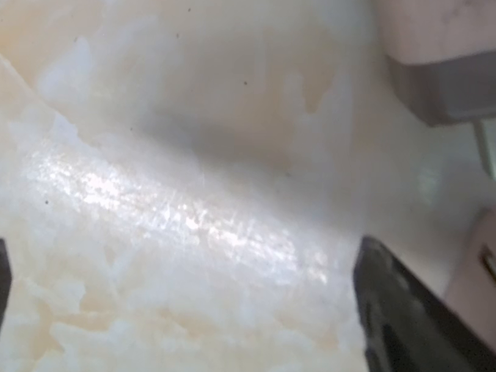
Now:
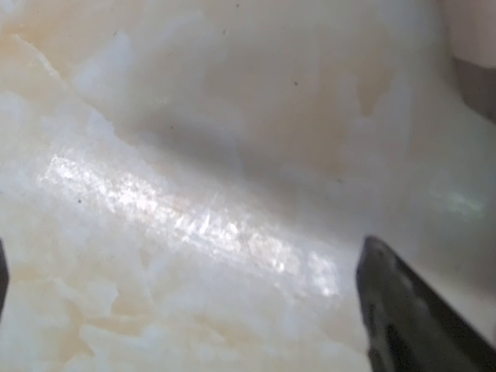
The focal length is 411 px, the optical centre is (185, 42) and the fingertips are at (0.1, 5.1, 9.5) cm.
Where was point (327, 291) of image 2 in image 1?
[280, 281]
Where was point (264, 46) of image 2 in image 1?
[215, 48]
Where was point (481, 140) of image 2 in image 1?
[410, 132]
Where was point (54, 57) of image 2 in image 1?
[19, 63]
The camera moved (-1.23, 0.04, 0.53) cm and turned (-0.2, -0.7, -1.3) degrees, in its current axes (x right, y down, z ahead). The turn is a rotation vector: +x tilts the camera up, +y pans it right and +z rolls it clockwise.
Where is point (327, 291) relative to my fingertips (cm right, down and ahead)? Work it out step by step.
Same point in image 1: (280, 281)
Lens distortion: small
Without the rotation = (280, 281) rotated by (0.2, 0.7, 1.3) degrees = (280, 282)
Shift in x = 280 − 327 = -47 px
Pixels from centre = 280 − 185 = 95 px
Depth = (focal length × move right − pixels from centre × move ahead) ÷ shift = (411 × (-1.23) − 95 × 0.53) ÷ (-47) = (-505.53 − 50.35) ÷ (-47) = -555.88 ÷ (-47) = 11.8 cm
Right of the camera ≈ 4.1 cm
Down from the camera ≈ 6.7 cm
Offset = (right, down, depth) − fingertips = (4.1, 6.7, 11.8) − (0.1, 5.1, 9.5) = (4.0, 1.6, 2.3) cm
Is that point where the fingertips would close? no
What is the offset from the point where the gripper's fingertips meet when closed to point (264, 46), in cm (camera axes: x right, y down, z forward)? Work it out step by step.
Same point in image 1: (215, 48)
Lens distortion: small
Without the rotation = (215, 48) rotated by (0.2, 0.7, 1.3) degrees = (220, 47)
Shift in x = 220 − 264 = -44 px
Pixels from centre = 220 − 185 = 35 px
Depth = (focal length × move right − pixels from centre × move ahead) ÷ shift = (411 × (-1.23) − 35 × 0.53) ÷ (-44) = (-505.53 − 18.55) ÷ (-44) = -524.08 ÷ (-44) = 11.9 cm
Right of the camera = (x − centre x) × depth ÷ focal length = (264 − 185) × 11.9 ÷ 411 = 2.3 cm
Down from the camera = (y − centre y) × depth ÷ focal length = (46 − 42) × 11.9 ÷ 411 = 0.1 cm
Offset = (right, down, depth) − fingertips = (2.3, 0.1, 11.9) − (0.1, 5.1, 9.5) = (2.2, -5.0, 2.4) cm
Is that point where the fingertips would close? no
